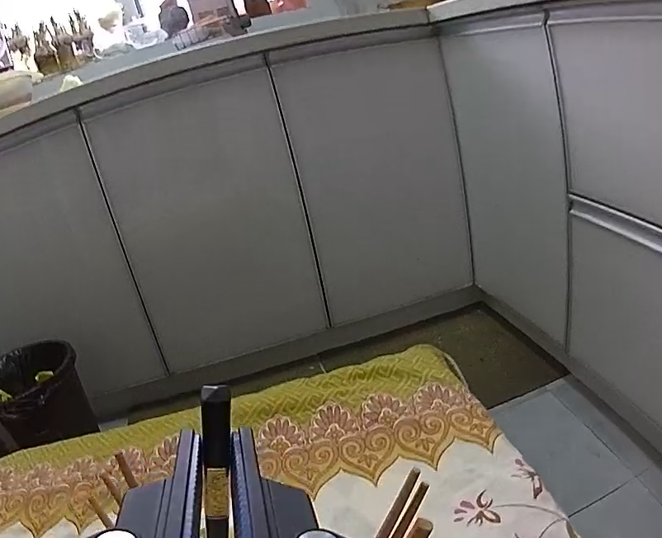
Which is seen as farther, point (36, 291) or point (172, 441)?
point (36, 291)

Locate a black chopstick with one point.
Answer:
(216, 518)

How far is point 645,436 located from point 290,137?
92.1 cm

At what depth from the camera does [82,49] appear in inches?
53.54

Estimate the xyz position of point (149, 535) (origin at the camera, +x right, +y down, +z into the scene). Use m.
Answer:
(-0.029, 0.045, 0.073)

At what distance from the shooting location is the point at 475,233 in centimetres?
123.4

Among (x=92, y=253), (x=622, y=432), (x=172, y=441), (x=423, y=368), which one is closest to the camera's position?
(x=172, y=441)

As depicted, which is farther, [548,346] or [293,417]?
[548,346]

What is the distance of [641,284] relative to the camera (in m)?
0.707

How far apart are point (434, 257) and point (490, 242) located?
15.0 cm

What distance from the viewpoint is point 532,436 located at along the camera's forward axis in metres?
0.884

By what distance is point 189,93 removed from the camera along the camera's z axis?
95.9 centimetres

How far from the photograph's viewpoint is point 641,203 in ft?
2.190

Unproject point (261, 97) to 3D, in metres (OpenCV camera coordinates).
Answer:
(-0.131, -0.354, 1.005)

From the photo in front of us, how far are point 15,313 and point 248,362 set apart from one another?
21.99 inches

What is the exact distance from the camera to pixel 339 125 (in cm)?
107.1

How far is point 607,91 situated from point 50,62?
57.94 inches

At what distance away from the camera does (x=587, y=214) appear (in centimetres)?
80.4
